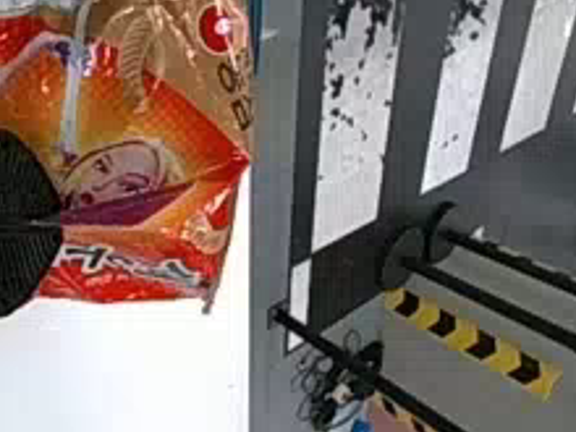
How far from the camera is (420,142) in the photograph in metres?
2.458

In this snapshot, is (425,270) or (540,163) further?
(540,163)

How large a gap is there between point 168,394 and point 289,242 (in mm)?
1362

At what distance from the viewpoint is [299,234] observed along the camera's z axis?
206.7 cm

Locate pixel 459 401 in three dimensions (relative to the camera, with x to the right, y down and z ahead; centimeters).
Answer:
(77.1, 84.7, 263.9)

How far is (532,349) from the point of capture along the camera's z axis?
2.467m

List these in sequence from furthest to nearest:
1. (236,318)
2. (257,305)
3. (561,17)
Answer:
1. (561,17)
2. (257,305)
3. (236,318)

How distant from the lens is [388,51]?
2045mm

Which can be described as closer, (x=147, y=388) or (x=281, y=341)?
(x=147, y=388)

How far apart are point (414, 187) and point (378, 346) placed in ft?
2.778

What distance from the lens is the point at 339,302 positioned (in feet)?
8.129

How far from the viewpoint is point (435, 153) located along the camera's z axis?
2603 mm

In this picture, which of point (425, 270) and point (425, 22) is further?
point (425, 270)

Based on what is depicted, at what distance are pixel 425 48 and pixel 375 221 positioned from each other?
712mm

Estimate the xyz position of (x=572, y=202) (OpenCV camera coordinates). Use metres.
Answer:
(2.145, -0.099, 4.506)

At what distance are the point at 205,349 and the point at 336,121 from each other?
139.0cm

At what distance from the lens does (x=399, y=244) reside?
2.610 metres

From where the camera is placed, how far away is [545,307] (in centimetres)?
275.9

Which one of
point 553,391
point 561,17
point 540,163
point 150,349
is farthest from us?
point 540,163

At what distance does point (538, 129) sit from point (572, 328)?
1.254 metres

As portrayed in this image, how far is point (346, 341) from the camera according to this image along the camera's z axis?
8.732 ft

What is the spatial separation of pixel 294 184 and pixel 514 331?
1.297 meters

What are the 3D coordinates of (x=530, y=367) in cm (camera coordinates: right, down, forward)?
(96.7, 61.3, 236.2)
